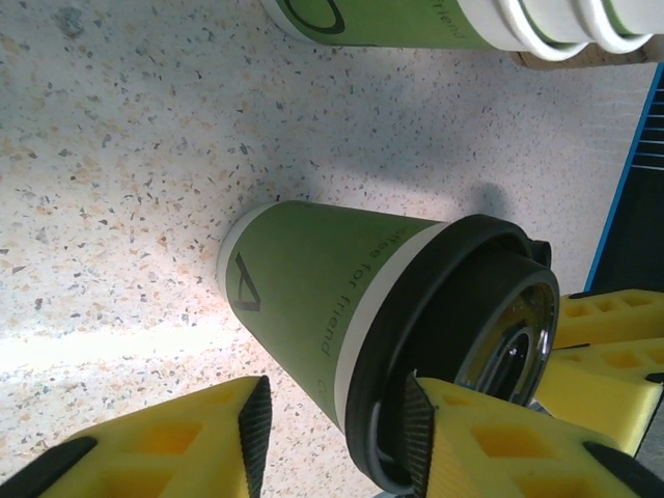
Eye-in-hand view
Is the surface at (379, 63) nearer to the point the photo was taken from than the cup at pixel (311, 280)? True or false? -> false
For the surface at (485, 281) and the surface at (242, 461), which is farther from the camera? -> the surface at (485, 281)
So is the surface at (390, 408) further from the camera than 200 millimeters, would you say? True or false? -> false
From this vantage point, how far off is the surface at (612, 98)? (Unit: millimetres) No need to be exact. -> ~459 millimeters
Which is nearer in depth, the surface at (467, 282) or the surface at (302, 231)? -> the surface at (467, 282)
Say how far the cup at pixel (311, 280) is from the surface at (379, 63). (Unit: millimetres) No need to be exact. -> ~144 millimeters
